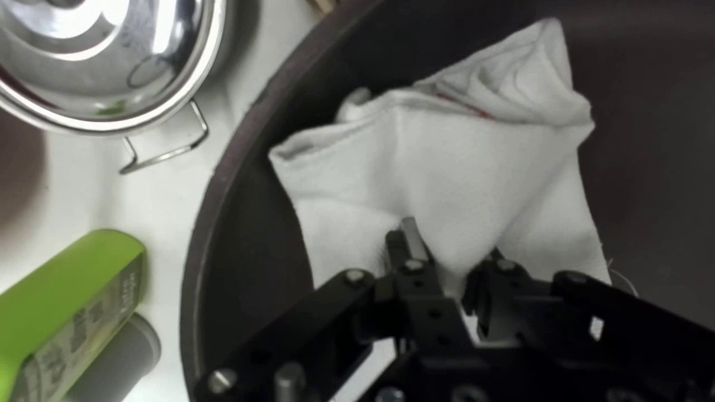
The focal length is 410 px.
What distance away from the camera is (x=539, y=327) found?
0.308ft

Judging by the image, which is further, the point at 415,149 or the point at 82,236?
the point at 82,236

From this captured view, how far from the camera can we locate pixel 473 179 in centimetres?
14.3

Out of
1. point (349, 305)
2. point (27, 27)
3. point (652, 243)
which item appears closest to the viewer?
point (349, 305)

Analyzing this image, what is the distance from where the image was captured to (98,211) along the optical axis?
19.3 centimetres

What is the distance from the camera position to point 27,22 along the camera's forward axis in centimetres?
13.9

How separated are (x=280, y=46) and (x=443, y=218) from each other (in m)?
0.092

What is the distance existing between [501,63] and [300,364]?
0.125 m

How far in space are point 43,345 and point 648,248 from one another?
23.5 cm

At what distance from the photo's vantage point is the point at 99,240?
186mm

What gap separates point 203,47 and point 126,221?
0.329 ft

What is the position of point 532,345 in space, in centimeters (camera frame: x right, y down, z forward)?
(4.0, 3.3, 9.4)

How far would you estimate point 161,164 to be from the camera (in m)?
0.183

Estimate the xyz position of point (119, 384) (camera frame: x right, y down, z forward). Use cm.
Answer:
(-11.0, 8.4, 18.9)

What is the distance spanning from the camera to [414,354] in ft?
0.296

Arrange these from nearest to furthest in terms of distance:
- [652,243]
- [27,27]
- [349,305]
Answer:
[349,305] → [27,27] → [652,243]

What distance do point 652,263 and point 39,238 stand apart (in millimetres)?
287

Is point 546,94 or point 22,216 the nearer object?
point 546,94

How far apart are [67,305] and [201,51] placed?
10.4 centimetres

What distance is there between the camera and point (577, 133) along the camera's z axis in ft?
0.481

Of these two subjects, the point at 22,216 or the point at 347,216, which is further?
the point at 22,216

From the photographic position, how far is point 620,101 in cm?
15.9

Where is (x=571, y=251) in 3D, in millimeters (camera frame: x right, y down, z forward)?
(81, 19, 155)
